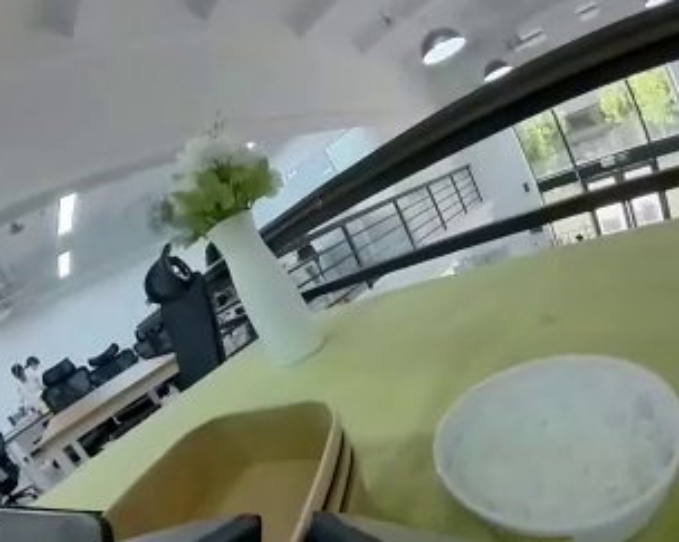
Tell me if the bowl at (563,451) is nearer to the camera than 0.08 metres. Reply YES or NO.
NO
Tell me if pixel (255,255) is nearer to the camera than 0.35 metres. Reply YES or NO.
NO
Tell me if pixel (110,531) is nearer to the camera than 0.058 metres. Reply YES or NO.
NO
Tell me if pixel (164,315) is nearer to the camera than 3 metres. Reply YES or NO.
YES
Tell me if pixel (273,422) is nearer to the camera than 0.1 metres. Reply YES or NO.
NO
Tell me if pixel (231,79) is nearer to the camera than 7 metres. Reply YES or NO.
YES
